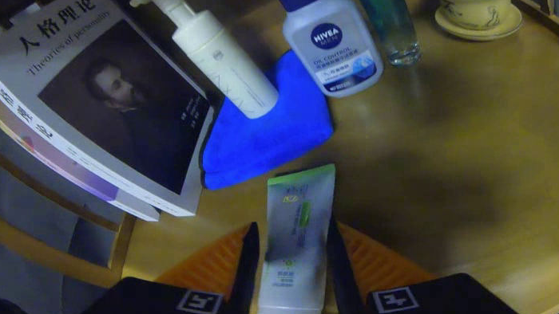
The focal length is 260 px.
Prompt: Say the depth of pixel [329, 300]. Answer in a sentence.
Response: Looking through the camera, pixel [329, 300] is about 0.139 m away.

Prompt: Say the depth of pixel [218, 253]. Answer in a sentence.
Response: Looking through the camera, pixel [218, 253] is about 0.114 m away.

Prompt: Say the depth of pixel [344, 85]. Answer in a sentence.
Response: Looking through the camera, pixel [344, 85] is about 0.209 m away.

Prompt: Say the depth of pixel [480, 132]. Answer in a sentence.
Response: Looking through the camera, pixel [480, 132] is about 0.139 m away.

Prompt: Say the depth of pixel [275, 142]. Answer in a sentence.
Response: Looking through the camera, pixel [275, 142] is about 0.215 m away.

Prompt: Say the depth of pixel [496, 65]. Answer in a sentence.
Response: Looking through the camera, pixel [496, 65] is about 0.148 m away.

